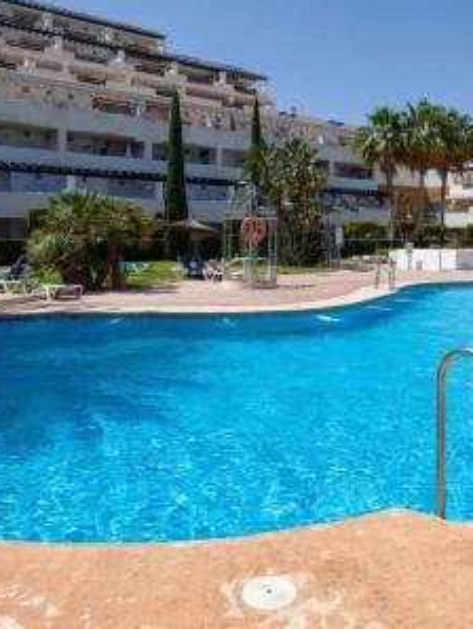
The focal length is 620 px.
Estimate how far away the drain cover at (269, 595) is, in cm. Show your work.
Endpoints: (240, 593), (297, 591)
Real size ≈ 27.7 cm
Apparent size = sqrt((297 - 240)^2 + (593 - 591)^2) = 57 px
Distance = focal length * real size / apparent size = 620 * 27.7 / 57 = 301.3 cm
